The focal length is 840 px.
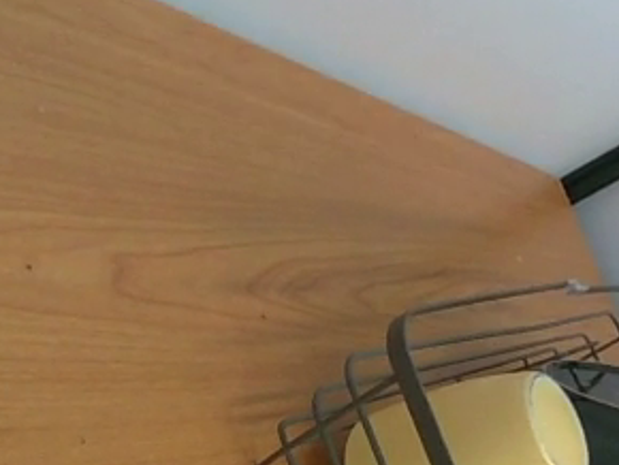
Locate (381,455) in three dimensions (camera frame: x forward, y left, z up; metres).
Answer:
(0.353, -0.031, -0.096)

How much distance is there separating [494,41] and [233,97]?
0.258 meters

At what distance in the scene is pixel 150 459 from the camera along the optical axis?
366 millimetres

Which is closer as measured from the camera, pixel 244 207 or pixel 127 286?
pixel 127 286

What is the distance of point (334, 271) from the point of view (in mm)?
541

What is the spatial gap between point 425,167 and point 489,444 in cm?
37.9

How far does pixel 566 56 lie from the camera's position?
750 mm

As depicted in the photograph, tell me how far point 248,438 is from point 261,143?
0.208 m

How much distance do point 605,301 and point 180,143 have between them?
601 millimetres

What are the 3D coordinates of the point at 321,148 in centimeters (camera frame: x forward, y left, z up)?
(60.4, -1.0, 5.9)

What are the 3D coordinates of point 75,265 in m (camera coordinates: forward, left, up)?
(0.390, 0.105, -0.016)

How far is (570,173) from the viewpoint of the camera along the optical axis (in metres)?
1.006

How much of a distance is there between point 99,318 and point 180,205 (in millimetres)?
99

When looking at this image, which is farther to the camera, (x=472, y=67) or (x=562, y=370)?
(x=472, y=67)

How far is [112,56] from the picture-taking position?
1.579 ft

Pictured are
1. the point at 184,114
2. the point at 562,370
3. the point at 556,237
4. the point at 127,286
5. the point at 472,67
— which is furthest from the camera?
the point at 556,237

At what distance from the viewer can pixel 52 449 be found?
33.5cm

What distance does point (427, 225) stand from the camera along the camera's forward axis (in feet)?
2.212

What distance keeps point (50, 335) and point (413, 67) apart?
1.415ft

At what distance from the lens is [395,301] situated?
581 millimetres

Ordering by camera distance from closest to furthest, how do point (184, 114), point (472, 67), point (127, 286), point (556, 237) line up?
point (127, 286) < point (184, 114) < point (472, 67) < point (556, 237)

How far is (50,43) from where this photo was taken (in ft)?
1.474

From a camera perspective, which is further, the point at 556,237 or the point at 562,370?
the point at 556,237
